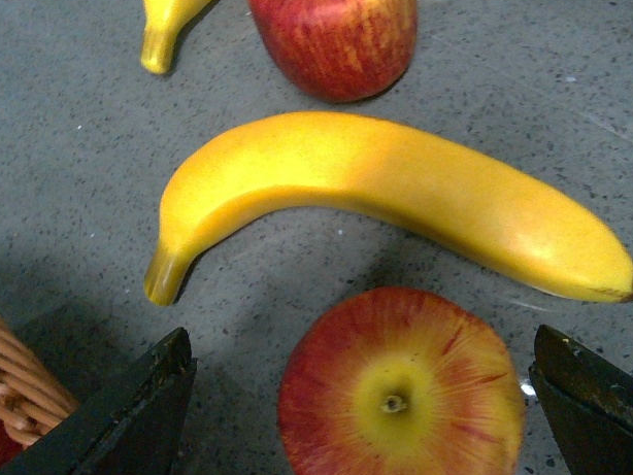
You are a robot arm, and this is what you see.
**For this image, is the banana @ (400, 194) less than 8.1 cm away from the camera?
[A] Yes
[B] No**
[B]

**distance camera the apple @ (400, 400)
[A] 10 cm
[B] 16 cm
[C] 26 cm
[D] 41 cm**
[A]

**How far from the camera would you say the surface at (287, 153) is?
[A] 16 cm
[B] 8 cm
[C] 32 cm
[D] 4 cm**
[A]

**Give the 3D distance separating the banana @ (400, 194) and the apple @ (400, 400).
[A] 4 cm
[B] 7 cm**
[B]

**Next: depth of the surface at (148, 184) minus depth of the surface at (563, 404).
[A] 8 cm
[B] 13 cm**
[B]

**What's the depth of the surface at (458, 21) in this frame?
[A] 86 cm
[B] 42 cm
[C] 178 cm
[D] 20 cm**
[D]

**What's the camera depth reading for the surface at (588, 453)?
[A] 33 cm
[B] 4 cm
[C] 16 cm
[D] 8 cm**
[D]

**please estimate depth for the surface at (440, 427)
[A] 46 cm
[B] 10 cm
[C] 21 cm**
[B]

